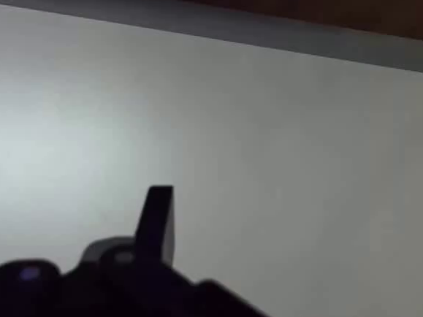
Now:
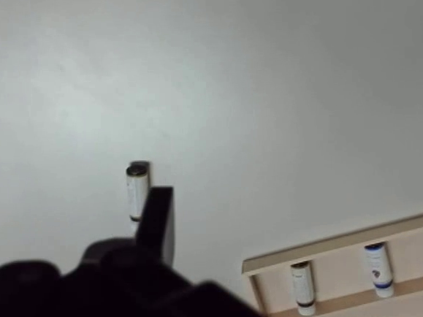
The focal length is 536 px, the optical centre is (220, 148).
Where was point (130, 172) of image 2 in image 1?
out of view
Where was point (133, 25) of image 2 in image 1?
out of view
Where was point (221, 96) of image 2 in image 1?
out of view
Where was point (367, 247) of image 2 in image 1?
out of view
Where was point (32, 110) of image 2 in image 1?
out of view
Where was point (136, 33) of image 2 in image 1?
out of view
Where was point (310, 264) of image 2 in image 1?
out of view
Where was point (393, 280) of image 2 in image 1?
out of view
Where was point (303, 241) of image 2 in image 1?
out of view
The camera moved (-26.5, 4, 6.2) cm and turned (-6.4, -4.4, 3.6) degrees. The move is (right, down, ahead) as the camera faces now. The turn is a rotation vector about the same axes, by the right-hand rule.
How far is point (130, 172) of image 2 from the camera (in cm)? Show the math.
In image 1: out of view, so can't triangulate
Depth by eye ≈ 61.7 cm
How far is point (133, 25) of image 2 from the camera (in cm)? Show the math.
In image 1: out of view, so can't triangulate
Depth by eye ≈ 57.2 cm
